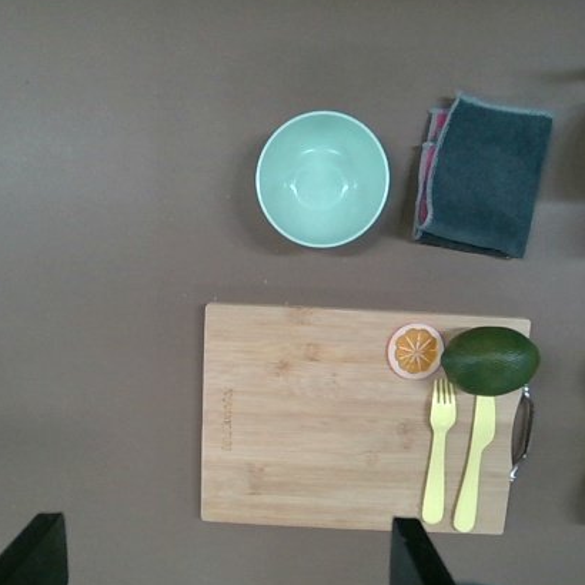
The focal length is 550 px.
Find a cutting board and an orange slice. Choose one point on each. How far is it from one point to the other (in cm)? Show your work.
Cutting board: at (316, 434), depth ≈ 57.8 cm
Orange slice: at (414, 347), depth ≈ 55.6 cm
Offset in the image plane ≈ 13.4 cm
Depth offset = 57.8 − 55.6 = 2.2 cm
Straight-line distance = √(offset in the image plane² + depth offset²) = √(13.4² + 2.2²) = 13.6 cm
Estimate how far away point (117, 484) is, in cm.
60.9
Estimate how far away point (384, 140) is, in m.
0.542
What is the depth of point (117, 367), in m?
0.587
